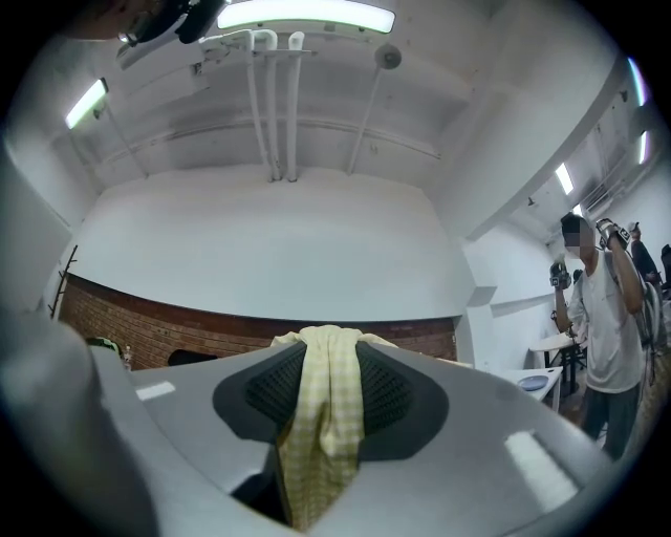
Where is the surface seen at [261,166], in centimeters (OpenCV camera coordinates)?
(-89.6, -120.1, 161.8)

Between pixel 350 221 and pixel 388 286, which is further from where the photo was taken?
pixel 350 221

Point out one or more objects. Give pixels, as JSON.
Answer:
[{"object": "cloth", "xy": [326, 420]}]

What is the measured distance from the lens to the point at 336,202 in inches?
60.04

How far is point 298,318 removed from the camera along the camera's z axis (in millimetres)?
1031

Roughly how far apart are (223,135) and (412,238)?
7.749ft

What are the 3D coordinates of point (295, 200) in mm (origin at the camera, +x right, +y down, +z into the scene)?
(-399, -634, 1450)

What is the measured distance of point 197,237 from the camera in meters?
1.121

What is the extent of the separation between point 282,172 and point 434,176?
6.226ft

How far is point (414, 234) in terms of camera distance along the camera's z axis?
5.056 feet

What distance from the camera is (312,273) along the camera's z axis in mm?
1178

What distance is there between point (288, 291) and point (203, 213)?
117.4 centimetres

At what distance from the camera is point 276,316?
1008 mm

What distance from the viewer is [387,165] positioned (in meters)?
1.721

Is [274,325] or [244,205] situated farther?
[244,205]

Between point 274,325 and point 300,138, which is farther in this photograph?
point 300,138

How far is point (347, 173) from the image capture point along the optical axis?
1.758 metres

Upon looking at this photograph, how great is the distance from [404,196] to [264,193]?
1.613m
